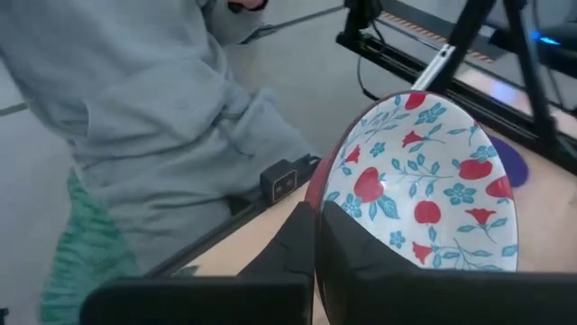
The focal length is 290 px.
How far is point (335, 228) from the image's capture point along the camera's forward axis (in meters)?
0.081

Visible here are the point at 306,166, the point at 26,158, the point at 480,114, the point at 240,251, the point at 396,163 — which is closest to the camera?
the point at 396,163

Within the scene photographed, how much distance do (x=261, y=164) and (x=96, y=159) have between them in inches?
12.64

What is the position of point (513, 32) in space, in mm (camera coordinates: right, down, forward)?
(395, -228, 501)

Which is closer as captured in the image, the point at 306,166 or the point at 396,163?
the point at 396,163

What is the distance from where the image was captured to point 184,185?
55.3 centimetres

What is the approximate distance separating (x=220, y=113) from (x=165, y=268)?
359 mm

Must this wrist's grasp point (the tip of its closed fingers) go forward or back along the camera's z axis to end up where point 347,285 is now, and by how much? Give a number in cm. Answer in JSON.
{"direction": "back", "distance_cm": 4.3}

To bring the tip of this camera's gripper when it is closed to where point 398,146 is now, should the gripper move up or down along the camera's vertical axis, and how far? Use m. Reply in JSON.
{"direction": "up", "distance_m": 0.028}

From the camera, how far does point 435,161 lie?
0.525ft

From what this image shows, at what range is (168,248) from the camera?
511mm

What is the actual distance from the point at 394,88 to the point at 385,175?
6.857ft

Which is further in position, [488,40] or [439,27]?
[439,27]

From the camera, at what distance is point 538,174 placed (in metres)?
0.493

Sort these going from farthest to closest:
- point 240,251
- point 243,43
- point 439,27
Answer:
1. point 439,27
2. point 243,43
3. point 240,251

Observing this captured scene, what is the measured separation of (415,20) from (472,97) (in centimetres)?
271.2

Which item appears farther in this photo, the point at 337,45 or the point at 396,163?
the point at 337,45

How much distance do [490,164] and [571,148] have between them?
0.536 metres

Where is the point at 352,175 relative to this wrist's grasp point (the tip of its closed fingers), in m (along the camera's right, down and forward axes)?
(0.024, -0.013, 0.042)

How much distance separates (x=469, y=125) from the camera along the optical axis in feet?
0.487

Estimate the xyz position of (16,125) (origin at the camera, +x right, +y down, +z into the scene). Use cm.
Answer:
(-148.9, -22.2, 161.0)

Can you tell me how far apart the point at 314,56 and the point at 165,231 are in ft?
6.999

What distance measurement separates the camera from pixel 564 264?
387 millimetres

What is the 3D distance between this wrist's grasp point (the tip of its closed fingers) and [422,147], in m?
0.085

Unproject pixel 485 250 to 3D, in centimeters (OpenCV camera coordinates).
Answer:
(10.2, 4.4, 14.8)

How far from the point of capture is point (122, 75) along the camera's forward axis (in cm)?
51.2

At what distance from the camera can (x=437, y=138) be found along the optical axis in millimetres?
155
